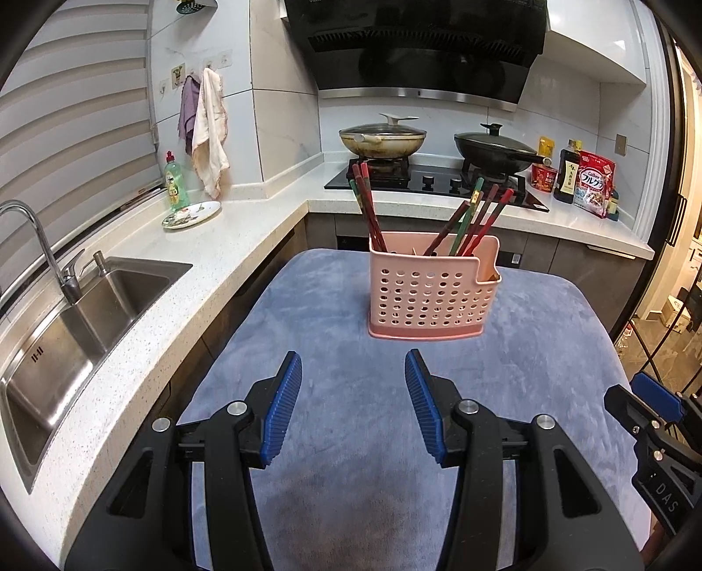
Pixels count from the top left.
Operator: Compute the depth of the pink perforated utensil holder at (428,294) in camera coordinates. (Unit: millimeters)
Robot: approx. 342 mm
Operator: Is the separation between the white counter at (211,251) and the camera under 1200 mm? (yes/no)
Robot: yes
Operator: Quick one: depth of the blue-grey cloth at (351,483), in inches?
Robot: approx. 8.9 in
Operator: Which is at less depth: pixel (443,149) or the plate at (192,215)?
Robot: the plate at (192,215)
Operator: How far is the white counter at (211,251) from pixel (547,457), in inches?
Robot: approx. 24.1 in
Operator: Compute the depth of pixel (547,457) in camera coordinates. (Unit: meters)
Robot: approx. 0.047 m
